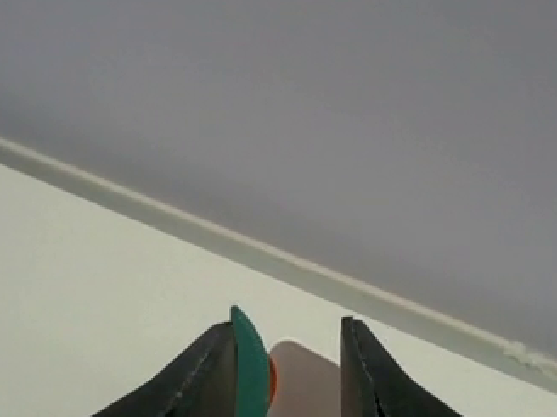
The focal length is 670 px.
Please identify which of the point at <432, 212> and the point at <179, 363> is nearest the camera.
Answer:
the point at <179, 363>
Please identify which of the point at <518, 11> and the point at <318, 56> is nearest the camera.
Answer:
the point at <518, 11>
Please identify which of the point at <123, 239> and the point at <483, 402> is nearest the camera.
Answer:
the point at <483, 402>
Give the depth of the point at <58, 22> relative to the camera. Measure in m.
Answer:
0.499 m
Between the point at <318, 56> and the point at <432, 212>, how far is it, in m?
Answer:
0.128 m
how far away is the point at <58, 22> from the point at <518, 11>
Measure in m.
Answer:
0.322 m
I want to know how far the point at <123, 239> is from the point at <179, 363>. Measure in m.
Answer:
0.403 m
